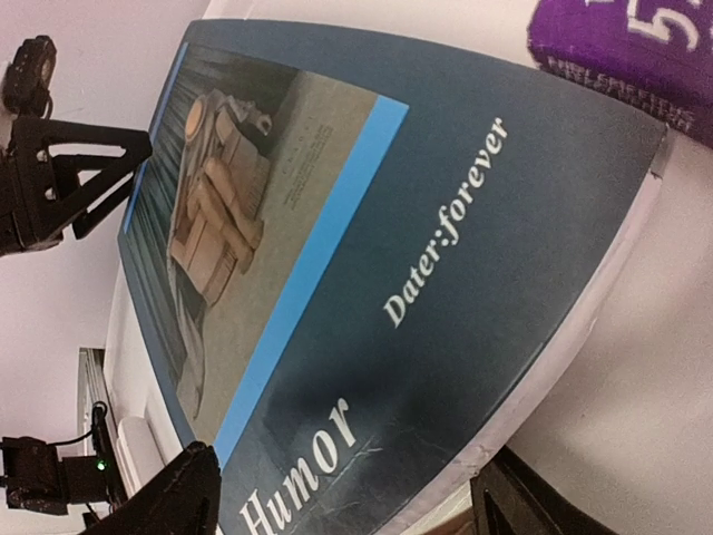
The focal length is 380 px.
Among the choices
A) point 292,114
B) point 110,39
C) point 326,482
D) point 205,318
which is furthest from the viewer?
point 110,39

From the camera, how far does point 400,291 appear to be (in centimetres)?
8.3

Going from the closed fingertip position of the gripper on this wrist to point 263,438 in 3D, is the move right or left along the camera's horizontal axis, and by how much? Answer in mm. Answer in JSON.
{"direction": "left", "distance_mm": 29}

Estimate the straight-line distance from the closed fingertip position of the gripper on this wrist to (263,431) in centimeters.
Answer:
3.4

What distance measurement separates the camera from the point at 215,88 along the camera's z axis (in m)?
0.164

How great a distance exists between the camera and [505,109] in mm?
70

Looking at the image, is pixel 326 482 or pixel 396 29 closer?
pixel 326 482

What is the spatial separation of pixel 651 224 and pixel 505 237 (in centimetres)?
4.1

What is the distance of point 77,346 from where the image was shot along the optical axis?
0.463 m

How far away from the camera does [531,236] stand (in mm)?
65

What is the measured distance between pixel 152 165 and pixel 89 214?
72 millimetres

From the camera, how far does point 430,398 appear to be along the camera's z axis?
0.246ft

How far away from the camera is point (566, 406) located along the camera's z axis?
3.17 inches

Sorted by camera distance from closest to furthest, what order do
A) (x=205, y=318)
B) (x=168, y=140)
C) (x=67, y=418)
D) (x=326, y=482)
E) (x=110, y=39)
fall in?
1. (x=326, y=482)
2. (x=205, y=318)
3. (x=168, y=140)
4. (x=110, y=39)
5. (x=67, y=418)

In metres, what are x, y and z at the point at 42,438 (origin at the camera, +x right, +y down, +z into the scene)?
(-0.569, 0.317, 0.508)

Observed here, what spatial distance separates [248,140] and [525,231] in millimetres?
106

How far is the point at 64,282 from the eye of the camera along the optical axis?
1.321 feet

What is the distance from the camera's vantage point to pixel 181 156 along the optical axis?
0.601 feet

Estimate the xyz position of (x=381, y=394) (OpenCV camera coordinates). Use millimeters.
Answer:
(7, 28, 83)

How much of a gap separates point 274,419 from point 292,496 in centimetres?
2.5

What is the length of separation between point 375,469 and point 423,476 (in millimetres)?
13

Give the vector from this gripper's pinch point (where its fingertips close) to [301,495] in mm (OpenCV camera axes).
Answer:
(-16, 15, 4)

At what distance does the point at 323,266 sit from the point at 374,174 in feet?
0.090

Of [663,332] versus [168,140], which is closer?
[663,332]

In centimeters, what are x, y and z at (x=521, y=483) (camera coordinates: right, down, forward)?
(3.4, 4.3, 6.3)

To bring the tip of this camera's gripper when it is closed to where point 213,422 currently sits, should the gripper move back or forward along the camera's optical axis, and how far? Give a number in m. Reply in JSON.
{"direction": "forward", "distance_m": 0.041}

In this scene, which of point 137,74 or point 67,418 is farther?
point 67,418
